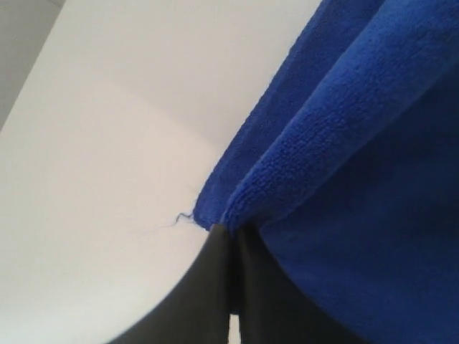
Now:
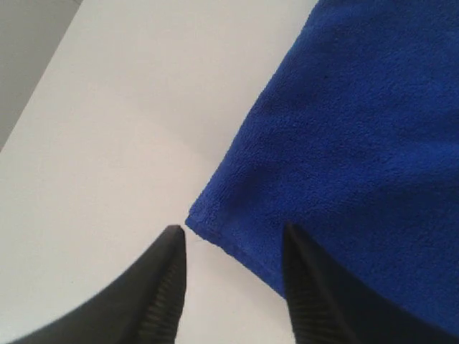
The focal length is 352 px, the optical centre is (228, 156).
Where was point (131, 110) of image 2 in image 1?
[112, 112]
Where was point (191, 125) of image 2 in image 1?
[168, 124]
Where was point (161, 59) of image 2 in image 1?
[138, 63]
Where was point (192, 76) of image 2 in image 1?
[167, 79]
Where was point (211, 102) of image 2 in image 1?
[185, 102]
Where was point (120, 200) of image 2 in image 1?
[104, 196]
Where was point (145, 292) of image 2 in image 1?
on the gripper
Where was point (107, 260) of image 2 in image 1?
[94, 252]
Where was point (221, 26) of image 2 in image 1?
[192, 32]
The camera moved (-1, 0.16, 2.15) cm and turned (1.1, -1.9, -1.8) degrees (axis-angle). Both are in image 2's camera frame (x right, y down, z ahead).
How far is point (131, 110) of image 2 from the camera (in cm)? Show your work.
Match in image 1: (112, 112)
Lens distortion: small
Corrected for the turn = (112, 112) rotated by (-1.1, 1.9, 1.8) degrees = (126, 116)
Parallax in y = 116 - 110 = 6 px, too small to triangulate
Depth by eye ≈ 26.4 cm
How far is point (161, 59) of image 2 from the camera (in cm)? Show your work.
Match in image 1: (138, 63)
Lens distortion: small
Corrected for the turn = (138, 63) rotated by (-1.1, 1.9, 1.8) degrees = (154, 68)
Parallax in y = 68 - 59 = 9 px, too small to triangulate
Depth by eye ≈ 25.6 cm
